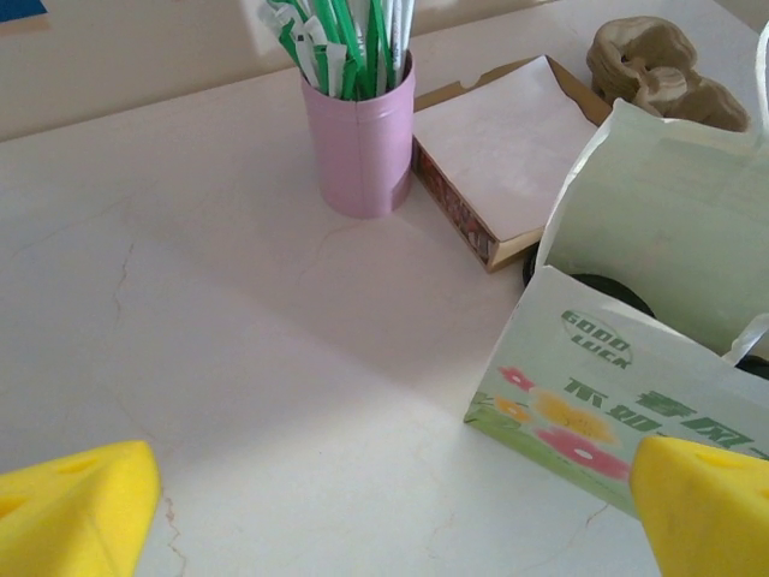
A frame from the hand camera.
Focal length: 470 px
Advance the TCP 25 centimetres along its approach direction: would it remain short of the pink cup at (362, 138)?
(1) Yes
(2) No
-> (1) Yes
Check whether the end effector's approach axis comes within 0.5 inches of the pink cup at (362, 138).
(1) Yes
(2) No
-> (2) No
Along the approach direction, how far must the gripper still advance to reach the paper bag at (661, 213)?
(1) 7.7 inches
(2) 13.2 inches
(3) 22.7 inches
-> (1) 7.7 inches
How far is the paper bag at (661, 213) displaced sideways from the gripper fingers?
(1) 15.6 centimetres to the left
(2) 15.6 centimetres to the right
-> (2) 15.6 centimetres to the right
